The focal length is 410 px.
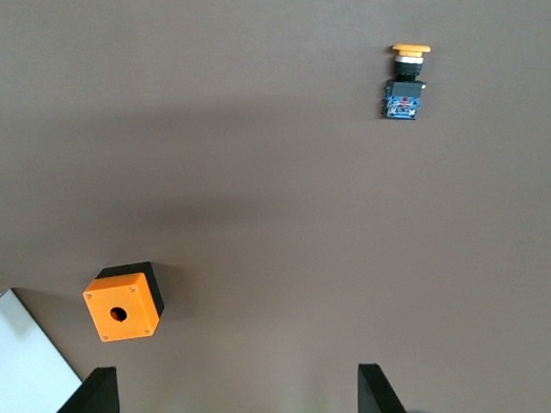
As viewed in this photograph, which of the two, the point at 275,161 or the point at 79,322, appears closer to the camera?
the point at 275,161

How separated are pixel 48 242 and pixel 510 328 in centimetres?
65.9

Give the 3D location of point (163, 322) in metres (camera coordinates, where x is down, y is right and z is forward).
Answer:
(0.170, -0.163, 0.583)

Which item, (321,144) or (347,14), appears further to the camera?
(321,144)

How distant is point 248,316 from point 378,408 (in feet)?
1.563

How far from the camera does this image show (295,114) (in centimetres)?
48.5

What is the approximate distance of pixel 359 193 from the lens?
1.696ft

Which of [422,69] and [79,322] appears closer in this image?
[422,69]

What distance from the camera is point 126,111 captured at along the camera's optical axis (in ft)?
1.590

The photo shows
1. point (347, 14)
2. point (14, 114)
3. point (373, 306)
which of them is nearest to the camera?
point (347, 14)

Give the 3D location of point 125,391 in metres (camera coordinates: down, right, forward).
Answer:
(0.294, -0.238, 0.627)

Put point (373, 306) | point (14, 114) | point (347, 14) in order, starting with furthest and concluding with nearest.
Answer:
point (373, 306) → point (14, 114) → point (347, 14)

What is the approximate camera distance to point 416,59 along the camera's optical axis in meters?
0.439

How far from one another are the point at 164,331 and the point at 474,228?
45.2 centimetres

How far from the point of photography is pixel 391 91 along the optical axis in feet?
1.491

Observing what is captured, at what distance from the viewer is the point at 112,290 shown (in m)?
0.495

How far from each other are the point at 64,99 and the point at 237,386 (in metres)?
0.471

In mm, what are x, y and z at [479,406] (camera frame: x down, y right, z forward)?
(315, 322, 632)

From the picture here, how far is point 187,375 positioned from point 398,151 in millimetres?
450

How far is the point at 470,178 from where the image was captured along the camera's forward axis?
0.510 m

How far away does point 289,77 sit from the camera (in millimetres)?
471

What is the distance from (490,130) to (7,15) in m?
0.566

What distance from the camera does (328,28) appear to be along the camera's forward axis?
455 millimetres
